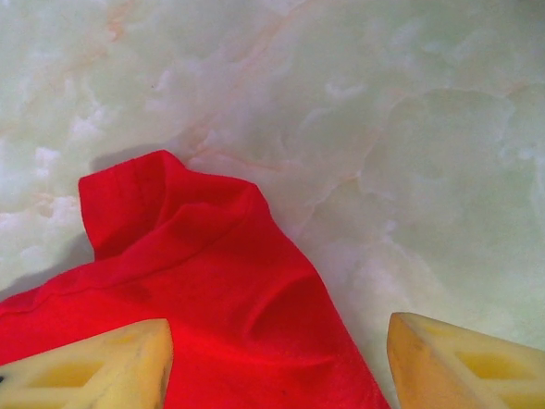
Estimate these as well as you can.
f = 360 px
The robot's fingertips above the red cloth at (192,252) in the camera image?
No.
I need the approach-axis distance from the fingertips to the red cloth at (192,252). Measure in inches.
1.1 inches or so.
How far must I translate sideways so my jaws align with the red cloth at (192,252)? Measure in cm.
2.8 centimetres left, more or less.
